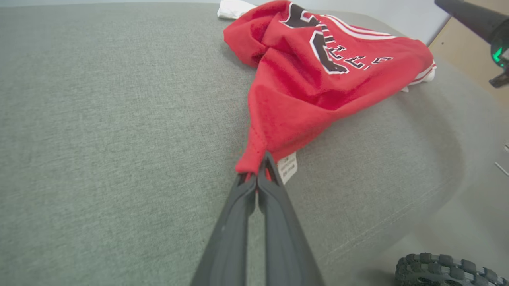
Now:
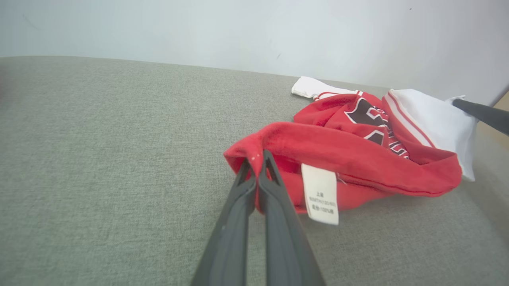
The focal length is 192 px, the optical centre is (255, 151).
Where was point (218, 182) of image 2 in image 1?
[140, 101]
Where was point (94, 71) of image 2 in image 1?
out of view
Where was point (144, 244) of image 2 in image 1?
[68, 161]
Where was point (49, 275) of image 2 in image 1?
out of view
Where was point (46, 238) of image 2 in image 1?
out of view
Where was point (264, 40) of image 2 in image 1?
out of view
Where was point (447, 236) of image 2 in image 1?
[368, 124]
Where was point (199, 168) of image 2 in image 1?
[118, 92]
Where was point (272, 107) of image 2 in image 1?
[200, 31]
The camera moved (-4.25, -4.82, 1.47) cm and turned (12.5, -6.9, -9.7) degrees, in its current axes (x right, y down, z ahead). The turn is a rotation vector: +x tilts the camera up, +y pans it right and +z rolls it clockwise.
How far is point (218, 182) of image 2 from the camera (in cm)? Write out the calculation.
Match in image 1: (140, 101)
Lens distortion: small
Without the rotation = (140, 101) rotated by (-12.5, 6.9, 9.7) degrees = (179, 131)
Disparity in y = 131 - 182 = -51 px
Pixels from centre = 131 - 151 = -20 px
Depth = (focal length * move down - pixels from centre * move ahead) / disparity = (192 * (-4.82) - (-20) * 1.47) / (-51) = (-925.44 - (-29.4)) / (-51) = -896.04 / (-51) = 17.6 cm
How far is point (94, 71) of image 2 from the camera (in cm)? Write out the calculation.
Match in image 1: out of view, so can't triangulate
Depth ≈ 27.3 cm
